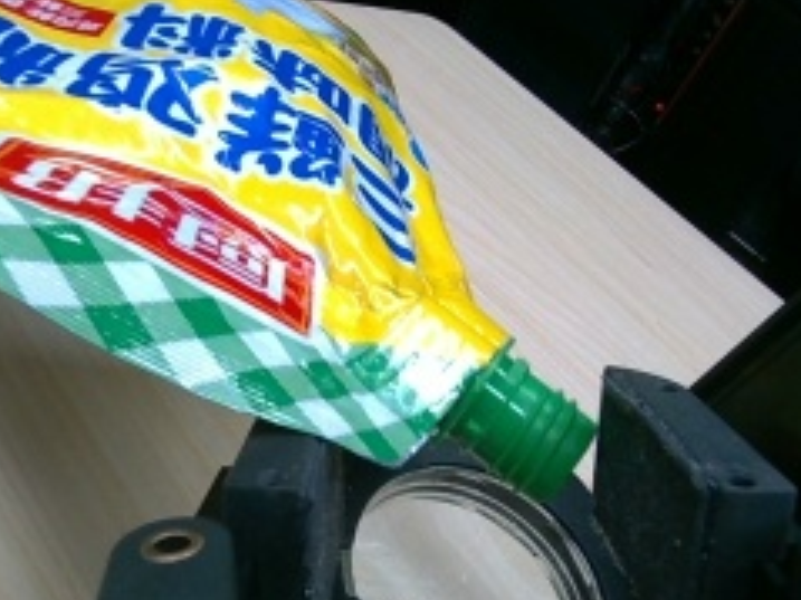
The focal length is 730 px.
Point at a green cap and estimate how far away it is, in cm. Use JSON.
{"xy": [521, 424], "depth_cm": 9.6}
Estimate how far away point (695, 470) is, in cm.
7.5
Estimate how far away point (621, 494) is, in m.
0.095
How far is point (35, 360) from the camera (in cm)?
24.1
